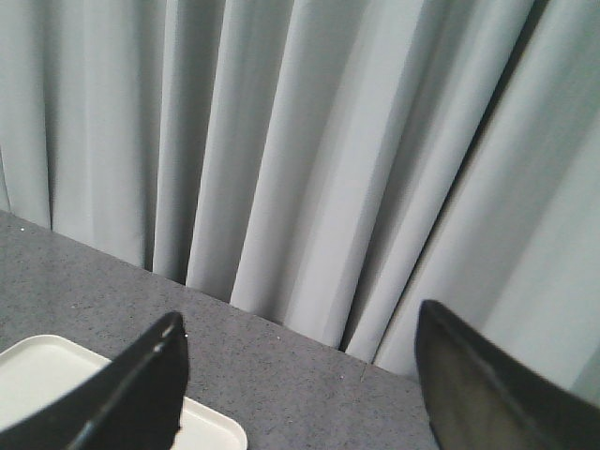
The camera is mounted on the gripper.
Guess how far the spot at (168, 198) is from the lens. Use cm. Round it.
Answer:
72 centimeters
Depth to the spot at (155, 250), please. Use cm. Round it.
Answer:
77 centimeters
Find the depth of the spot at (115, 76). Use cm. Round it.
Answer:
66 centimeters
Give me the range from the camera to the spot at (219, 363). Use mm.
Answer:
612 millimeters
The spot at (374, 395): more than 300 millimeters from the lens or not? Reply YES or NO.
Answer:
YES
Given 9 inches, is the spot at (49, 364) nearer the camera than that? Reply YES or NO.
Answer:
NO
